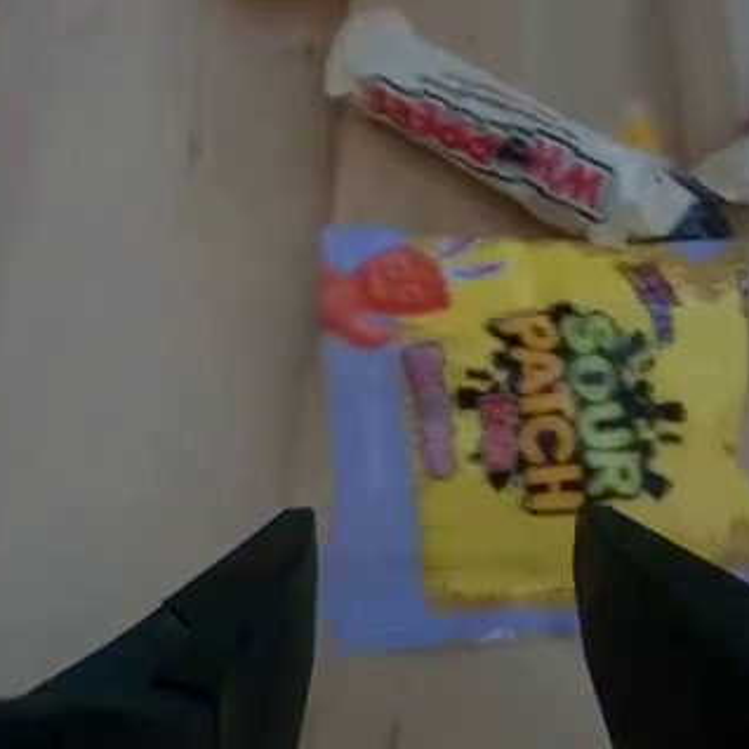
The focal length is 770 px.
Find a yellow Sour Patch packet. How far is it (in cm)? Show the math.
Pixel: (580, 347)
Opposite edges: (410, 430), (746, 399)
Size in pixels = √((746 - 410)² + (430 - 399)²) = 337 px
Physical size ≈ 6.5 cm
Depth = focal length · physical size / size in pixels = 770 · 6.5 / 337 = 14.9 cm
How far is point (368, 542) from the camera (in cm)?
13.3
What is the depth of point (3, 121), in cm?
16.4
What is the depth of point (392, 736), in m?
0.132
